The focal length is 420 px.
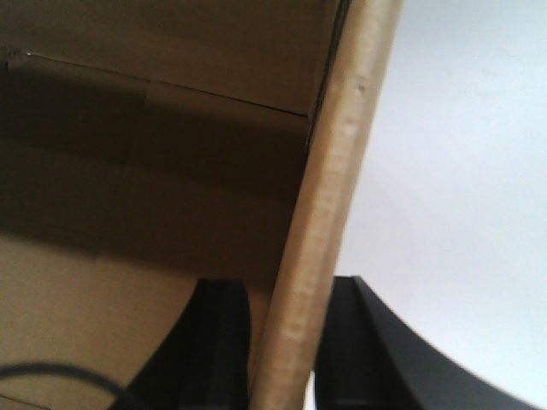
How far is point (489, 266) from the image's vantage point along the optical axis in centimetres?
33.1

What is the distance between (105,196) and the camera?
341mm

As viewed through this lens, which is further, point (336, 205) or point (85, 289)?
point (85, 289)

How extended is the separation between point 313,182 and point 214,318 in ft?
0.127

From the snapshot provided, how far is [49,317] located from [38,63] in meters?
0.216

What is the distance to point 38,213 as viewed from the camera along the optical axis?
1.111 feet

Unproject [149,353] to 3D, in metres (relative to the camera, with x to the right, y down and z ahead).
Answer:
(-0.086, 0.114, 0.297)

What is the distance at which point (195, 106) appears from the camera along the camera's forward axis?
358mm

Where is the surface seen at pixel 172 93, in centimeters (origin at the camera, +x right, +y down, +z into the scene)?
(-8.6, -8.3, 36.1)

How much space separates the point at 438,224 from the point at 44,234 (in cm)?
30.9

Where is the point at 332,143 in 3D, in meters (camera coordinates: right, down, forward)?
(0.010, -0.008, 0.075)

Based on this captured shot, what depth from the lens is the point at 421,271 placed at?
1.087ft

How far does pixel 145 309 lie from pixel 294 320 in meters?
0.265

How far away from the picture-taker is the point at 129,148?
1.154 feet

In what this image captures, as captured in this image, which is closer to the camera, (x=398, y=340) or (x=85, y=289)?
(x=398, y=340)

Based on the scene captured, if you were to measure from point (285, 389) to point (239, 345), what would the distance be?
1.4cm

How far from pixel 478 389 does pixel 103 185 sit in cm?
32.7

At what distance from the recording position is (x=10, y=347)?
0.961 ft

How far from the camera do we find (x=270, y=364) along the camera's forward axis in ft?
0.251

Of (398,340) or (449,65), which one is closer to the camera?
(398,340)

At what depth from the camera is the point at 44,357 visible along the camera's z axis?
29.2cm
